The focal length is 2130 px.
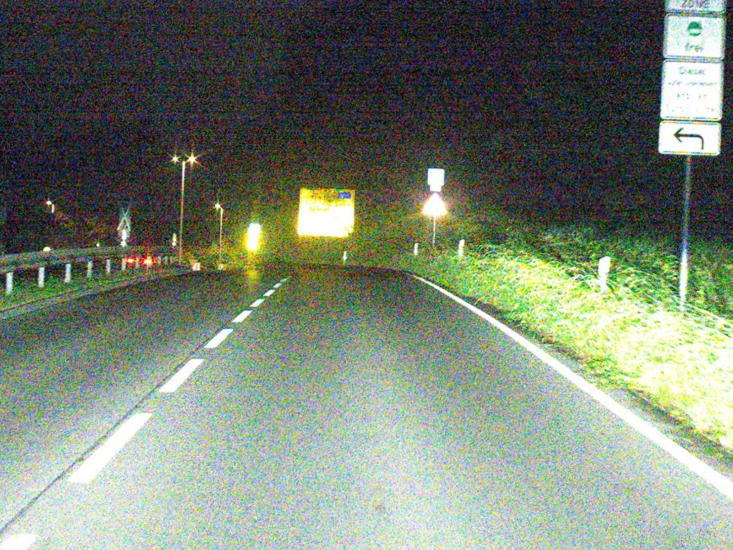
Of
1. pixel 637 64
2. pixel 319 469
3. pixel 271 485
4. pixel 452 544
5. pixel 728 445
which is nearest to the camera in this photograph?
pixel 452 544

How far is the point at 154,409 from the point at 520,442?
3.41 m

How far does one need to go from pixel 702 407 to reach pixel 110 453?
15.7 ft

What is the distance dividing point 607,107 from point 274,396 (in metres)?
13.2

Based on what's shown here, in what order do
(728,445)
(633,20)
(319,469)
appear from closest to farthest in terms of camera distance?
1. (319,469)
2. (728,445)
3. (633,20)

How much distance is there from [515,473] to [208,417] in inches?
153

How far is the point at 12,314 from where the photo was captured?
31010mm

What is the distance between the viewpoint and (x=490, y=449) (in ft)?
45.4

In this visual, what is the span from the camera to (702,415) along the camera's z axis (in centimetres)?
1571

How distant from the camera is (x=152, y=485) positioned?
11.9m

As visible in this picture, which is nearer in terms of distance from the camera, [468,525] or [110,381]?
[468,525]

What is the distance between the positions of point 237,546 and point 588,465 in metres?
3.70

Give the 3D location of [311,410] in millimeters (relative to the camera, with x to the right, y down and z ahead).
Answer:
(-424, 1035, 16406)

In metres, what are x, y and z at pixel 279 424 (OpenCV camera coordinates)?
(-0.62, 1.07, 15.29)

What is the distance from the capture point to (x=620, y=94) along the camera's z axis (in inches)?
1155

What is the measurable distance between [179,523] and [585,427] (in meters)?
5.22

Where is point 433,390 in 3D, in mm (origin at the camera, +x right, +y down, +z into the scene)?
(575, 984, 18288)

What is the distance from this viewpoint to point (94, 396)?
17.7 m

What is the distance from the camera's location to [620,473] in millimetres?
12524

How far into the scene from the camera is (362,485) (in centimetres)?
1199

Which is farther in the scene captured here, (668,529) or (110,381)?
(110,381)

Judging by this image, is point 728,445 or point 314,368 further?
point 314,368

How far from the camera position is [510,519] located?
1060cm
